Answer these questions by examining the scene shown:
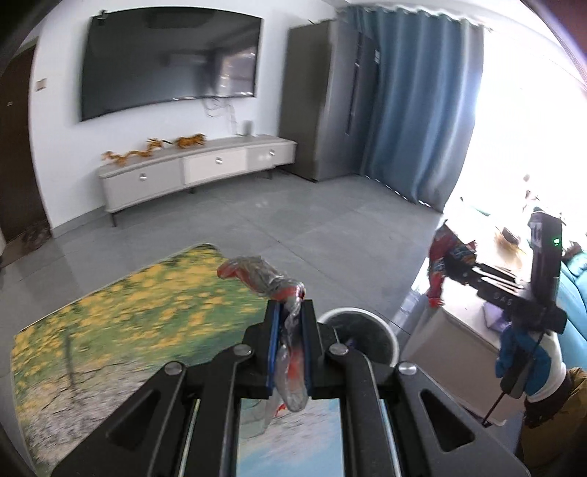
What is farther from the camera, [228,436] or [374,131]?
[374,131]

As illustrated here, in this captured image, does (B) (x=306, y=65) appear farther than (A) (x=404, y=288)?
Yes

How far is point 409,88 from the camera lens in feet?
5.512

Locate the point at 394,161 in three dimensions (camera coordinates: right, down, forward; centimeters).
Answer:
(117.0, -96.5, 221.0)

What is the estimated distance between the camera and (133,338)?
271mm

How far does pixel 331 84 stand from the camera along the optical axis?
63.40 inches

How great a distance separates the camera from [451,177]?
1839mm

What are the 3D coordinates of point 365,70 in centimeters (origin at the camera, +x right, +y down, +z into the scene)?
(78.9, -187.3, 174.3)

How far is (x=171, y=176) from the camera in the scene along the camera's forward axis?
1436mm

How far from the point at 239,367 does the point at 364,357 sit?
1.75 inches

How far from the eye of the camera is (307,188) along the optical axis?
2.050 meters

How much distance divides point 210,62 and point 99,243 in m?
1.615

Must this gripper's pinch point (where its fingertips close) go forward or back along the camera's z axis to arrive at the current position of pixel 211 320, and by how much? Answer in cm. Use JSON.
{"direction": "forward", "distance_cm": 19.7}

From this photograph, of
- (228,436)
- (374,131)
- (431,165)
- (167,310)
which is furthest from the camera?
(374,131)

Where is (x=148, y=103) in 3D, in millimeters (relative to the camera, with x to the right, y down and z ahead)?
(-1059, -1075, 1176)

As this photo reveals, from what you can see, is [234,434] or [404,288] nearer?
[234,434]

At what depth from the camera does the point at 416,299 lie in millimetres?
1048

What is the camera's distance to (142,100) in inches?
44.07

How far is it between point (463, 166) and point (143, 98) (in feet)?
9.544

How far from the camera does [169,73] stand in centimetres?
113.4

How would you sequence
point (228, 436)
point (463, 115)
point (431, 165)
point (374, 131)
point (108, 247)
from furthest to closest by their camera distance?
1. point (374, 131)
2. point (431, 165)
3. point (463, 115)
4. point (108, 247)
5. point (228, 436)

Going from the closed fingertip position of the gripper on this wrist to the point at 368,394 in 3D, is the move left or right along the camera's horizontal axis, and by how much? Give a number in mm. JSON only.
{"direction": "right", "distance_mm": 23}

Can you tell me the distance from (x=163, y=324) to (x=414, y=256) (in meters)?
1.480

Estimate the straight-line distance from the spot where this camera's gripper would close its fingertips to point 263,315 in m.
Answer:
0.235

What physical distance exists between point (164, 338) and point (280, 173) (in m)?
2.242

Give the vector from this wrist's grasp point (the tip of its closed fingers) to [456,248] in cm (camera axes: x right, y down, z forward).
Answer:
(18.0, -3.3, 6.6)

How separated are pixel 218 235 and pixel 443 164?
2.219 m
